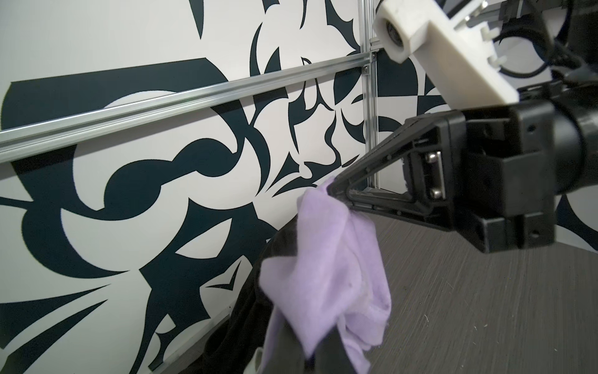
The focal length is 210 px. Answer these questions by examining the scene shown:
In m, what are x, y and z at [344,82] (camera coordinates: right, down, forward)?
(0.115, -0.272, 0.626)

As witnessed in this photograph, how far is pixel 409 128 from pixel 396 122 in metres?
0.606

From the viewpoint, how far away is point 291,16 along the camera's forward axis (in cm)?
45.8

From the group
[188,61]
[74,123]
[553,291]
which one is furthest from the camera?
[553,291]

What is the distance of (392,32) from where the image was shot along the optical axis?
0.431ft

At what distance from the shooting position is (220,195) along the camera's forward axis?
446 mm

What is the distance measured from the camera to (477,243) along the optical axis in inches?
4.69

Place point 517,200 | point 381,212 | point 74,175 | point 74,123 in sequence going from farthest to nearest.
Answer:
point 74,175
point 74,123
point 381,212
point 517,200

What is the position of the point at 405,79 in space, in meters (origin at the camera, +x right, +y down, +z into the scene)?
(0.296, -0.278, 0.617)

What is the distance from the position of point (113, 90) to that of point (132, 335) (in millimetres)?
404

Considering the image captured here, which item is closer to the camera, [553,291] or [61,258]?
[61,258]

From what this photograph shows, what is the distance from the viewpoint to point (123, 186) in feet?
1.100

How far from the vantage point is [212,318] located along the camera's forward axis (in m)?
0.490

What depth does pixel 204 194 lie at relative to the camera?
0.423 metres

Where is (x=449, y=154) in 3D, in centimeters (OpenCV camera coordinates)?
(8.9, -1.5, 12.8)

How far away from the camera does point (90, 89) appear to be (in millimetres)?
286

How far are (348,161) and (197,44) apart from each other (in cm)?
53.1

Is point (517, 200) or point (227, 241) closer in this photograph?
point (517, 200)

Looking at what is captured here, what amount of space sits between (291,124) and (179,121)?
25.0 centimetres

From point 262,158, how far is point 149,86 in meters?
0.239

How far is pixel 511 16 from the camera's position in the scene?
0.406 m

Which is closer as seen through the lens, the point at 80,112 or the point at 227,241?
the point at 80,112

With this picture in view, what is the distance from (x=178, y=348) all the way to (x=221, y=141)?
0.422 meters
